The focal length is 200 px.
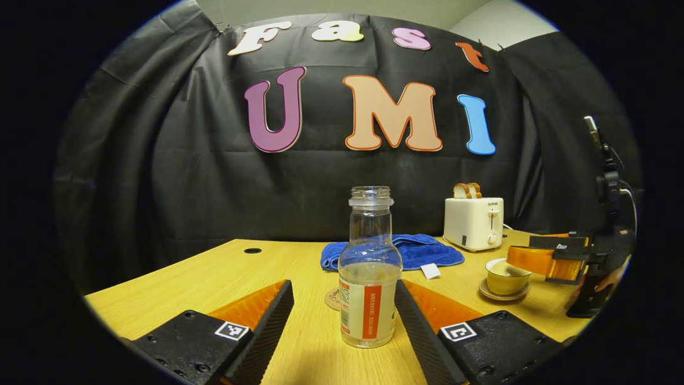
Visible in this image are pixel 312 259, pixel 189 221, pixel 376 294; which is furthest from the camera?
pixel 189 221

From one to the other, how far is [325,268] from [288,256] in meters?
0.140

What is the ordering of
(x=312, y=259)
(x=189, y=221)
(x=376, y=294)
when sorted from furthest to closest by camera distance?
(x=189, y=221) → (x=312, y=259) → (x=376, y=294)

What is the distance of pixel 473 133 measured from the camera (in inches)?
24.34

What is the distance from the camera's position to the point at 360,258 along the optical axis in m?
0.153

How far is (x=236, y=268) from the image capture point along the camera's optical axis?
0.384m

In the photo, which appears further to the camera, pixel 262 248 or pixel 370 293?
pixel 262 248

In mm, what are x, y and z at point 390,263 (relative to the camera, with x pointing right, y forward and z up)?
(40, 152, -66)

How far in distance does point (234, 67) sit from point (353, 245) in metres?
0.917

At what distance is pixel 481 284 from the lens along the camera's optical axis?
0.732 feet

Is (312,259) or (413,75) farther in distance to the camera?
(413,75)

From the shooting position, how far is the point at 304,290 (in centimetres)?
30.6

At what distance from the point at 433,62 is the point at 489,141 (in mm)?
448

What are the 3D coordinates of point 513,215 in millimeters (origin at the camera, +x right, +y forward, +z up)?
(731, 614, -105)

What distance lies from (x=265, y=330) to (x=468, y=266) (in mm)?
423

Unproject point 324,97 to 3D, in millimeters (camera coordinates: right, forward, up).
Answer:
(-59, 598, 363)

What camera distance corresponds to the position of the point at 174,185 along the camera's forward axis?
554 mm

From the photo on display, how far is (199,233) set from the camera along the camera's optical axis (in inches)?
23.57

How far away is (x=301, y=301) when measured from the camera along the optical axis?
26.9 centimetres

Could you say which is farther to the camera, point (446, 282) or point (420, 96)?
point (420, 96)

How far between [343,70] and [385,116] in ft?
0.857

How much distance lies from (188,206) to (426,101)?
0.974m

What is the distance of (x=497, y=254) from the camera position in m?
0.367
